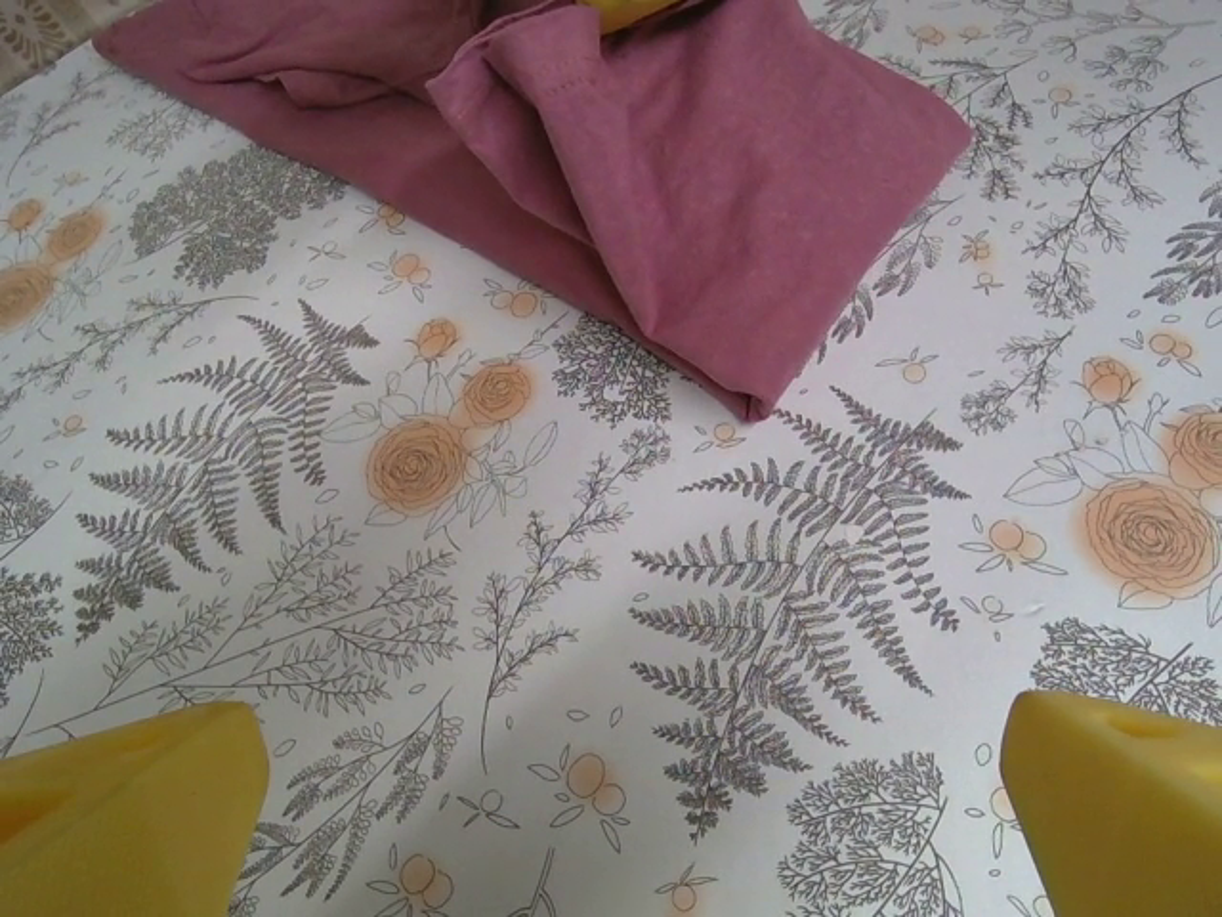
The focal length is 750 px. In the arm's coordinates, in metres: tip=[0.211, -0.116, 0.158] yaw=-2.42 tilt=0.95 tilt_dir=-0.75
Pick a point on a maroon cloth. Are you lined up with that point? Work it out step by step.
Maroon cloth: pixel (697, 172)
Spot straight below the gripper: (698, 803)
Gap right in the image: about 0.015 m
Gap up in the image: about 0.204 m
Image right, in the arm's axes = (cos(yaw), sin(yaw)) = (cos(-2.42), sin(-2.42)) = (-0.751, -0.661)
Image up, in the arm's axes = (-sin(yaw), cos(yaw)) = (0.661, -0.751)
Move = gap right * image right + gap up * image up = 0.015 * (-0.751, -0.661) + 0.204 * (0.661, -0.751) = (0.124, -0.163) m
Target = tip + move = (0.211, -0.116) + (0.124, -0.163) = (0.335, -0.279) m
Length of the move = sqrt(0.124^2 + (-0.163)^2) = 0.205 m
Lined up (within 0.02 m)? 0.205 >= 0.02, so no
